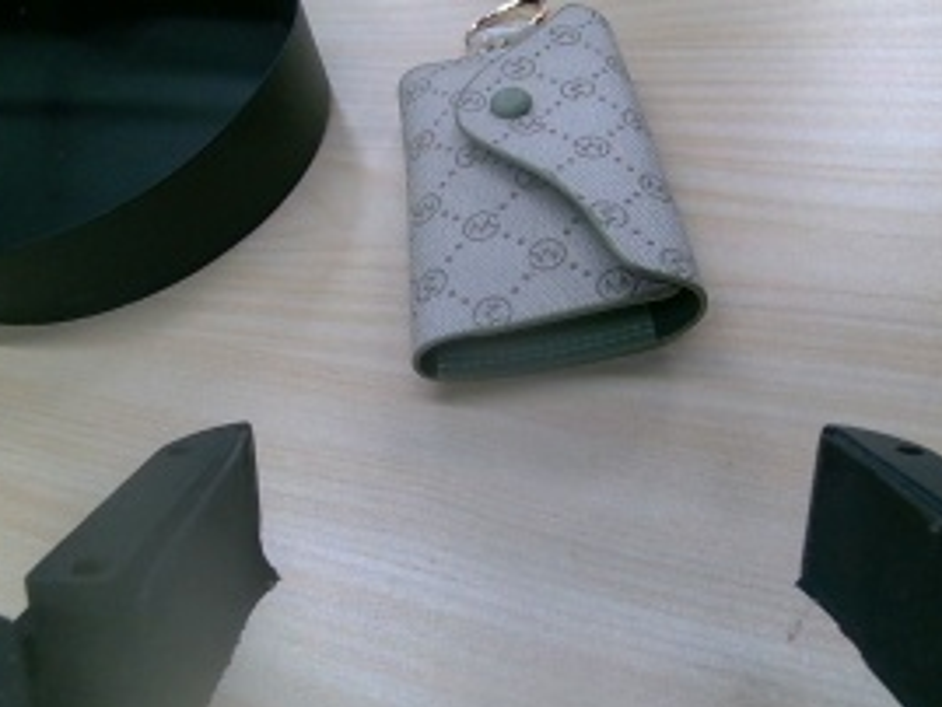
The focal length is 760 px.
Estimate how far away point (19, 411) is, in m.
0.201
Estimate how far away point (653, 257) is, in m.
0.156
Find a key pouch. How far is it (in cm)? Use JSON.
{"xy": [548, 197], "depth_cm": 17.4}
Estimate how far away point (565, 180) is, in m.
0.169
